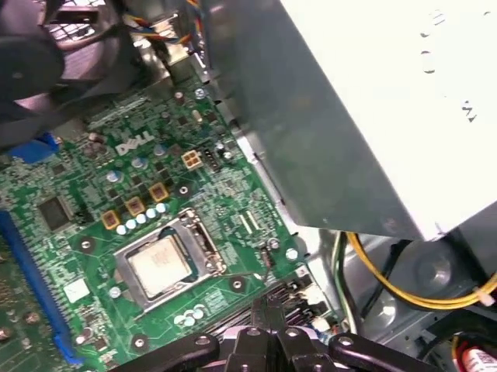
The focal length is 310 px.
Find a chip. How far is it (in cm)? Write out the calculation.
Location: (54, 211)
Endpoints: (48, 199), (62, 228)
Size in pixels = sqrt((62 - 48)**2 + (228 - 199)**2) = 32 px
Actual size ~ 2.2 cm
Depth = focal length * actual size / size in pixels = 310 * 2.2 / 32 = 21.3 cm
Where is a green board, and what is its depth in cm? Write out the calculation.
Location: (73, 252)
Endpoints: (43, 272), (253, 168)
Size in pixels = sqrt((253 - 43)**2 + (272 - 168)**2) = 234 px
Actual size ~ 15.9 cm
Depth = focal length * actual size / size in pixels = 310 * 15.9 / 234 = 21.1 cm
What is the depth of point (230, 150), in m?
0.220
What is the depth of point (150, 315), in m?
0.206
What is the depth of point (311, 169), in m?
0.133
